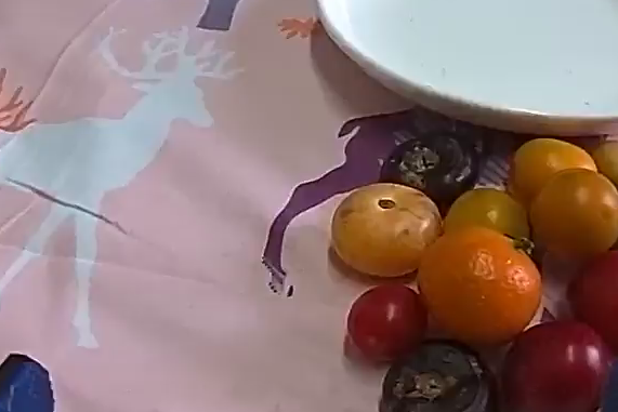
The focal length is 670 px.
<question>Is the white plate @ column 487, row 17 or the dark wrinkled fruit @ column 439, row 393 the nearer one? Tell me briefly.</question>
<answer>The closer one is the dark wrinkled fruit.</answer>
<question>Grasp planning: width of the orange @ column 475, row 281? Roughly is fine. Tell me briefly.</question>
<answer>Approximately 4cm.</answer>
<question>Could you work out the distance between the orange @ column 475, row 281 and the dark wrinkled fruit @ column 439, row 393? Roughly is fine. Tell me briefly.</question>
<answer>Close to 4cm.</answer>
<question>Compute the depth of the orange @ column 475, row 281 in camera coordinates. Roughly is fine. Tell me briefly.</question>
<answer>22cm or so.</answer>
